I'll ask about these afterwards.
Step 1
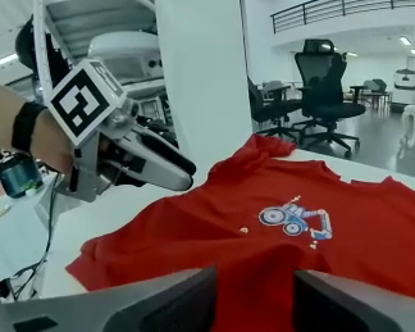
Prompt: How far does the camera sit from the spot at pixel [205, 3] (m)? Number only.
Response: 0.58

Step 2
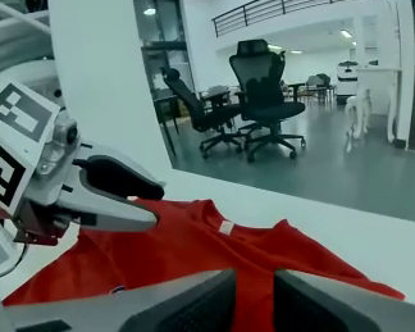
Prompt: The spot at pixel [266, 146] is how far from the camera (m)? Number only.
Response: 2.07

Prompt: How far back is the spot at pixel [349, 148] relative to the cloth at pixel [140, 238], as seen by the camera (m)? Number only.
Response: 1.30

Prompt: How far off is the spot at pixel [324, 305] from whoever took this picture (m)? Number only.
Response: 0.05

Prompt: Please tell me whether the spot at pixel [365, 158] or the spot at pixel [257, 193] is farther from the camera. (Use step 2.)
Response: spot at pixel [365, 158]

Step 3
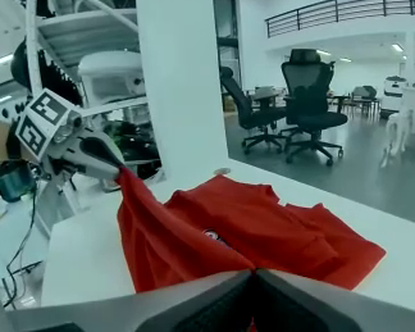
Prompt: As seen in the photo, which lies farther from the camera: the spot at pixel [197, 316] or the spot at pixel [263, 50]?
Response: spot at pixel [263, 50]

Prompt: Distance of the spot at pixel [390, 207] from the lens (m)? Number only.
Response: 0.88

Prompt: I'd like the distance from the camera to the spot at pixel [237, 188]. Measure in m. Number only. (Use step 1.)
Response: 0.35

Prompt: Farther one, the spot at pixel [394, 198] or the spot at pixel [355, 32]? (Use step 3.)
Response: spot at pixel [355, 32]

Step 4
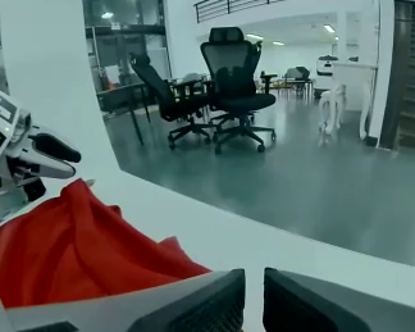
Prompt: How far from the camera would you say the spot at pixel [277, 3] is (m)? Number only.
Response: 4.35

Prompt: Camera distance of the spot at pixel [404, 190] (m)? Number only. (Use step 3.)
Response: 0.99

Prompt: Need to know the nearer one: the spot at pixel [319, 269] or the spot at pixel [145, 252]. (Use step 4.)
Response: spot at pixel [319, 269]

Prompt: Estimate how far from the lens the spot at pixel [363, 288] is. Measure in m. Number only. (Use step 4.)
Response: 0.12

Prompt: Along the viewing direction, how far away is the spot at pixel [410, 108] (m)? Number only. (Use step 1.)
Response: 1.38

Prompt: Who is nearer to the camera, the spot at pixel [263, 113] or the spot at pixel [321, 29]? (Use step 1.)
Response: spot at pixel [263, 113]

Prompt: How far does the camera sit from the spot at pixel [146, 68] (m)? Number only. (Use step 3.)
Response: 0.77

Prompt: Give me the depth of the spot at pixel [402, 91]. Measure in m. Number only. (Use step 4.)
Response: 1.05

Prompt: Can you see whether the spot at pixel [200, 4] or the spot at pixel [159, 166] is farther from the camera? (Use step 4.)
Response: spot at pixel [200, 4]

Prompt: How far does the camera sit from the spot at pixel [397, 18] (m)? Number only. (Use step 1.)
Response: 2.68

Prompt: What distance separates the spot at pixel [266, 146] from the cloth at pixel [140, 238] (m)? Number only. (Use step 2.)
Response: 1.99

